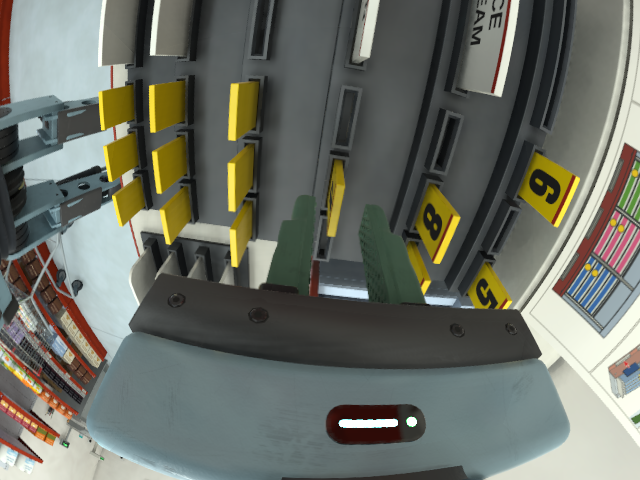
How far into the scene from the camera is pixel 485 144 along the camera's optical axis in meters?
0.163

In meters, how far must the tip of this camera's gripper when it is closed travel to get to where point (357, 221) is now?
0.071

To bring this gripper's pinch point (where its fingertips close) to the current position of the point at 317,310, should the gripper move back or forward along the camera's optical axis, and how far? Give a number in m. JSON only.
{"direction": "back", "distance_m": 0.089}

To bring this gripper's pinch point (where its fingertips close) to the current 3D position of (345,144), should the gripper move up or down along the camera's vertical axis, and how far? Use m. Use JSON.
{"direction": "up", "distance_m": 0.050}

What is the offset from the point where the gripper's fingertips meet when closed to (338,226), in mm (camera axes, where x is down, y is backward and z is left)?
(3, -71, -5)

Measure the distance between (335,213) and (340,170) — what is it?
30 millimetres

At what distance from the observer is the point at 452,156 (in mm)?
159

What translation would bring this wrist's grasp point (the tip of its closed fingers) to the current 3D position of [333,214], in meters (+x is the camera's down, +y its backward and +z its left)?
(-0.001, -0.004, 0.002)

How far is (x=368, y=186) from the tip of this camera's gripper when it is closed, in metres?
0.063

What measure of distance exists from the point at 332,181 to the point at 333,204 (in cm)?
3.4

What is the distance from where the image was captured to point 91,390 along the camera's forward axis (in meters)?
1.971

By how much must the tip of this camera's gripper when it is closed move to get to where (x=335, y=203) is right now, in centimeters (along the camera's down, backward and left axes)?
(-0.7, 0.0, 0.1)

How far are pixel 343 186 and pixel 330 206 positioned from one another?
0.078ft

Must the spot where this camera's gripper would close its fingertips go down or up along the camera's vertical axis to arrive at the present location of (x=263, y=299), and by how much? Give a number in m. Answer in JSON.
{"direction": "down", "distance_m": 0.028}

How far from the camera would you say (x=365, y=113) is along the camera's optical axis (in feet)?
0.561

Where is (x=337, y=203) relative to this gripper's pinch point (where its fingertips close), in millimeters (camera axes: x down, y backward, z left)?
(-7, 0, 0)

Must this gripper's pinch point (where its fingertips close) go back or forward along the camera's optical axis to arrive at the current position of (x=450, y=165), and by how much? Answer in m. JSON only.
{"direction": "forward", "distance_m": 0.022}

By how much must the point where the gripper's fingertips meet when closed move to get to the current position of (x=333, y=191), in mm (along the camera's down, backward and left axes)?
(-15, -7, 2)

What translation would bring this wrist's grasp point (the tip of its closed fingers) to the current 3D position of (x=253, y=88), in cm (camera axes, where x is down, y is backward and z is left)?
(-8.6, -0.4, 5.4)

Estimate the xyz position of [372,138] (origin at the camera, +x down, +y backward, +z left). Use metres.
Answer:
(-0.072, -0.181, -0.037)
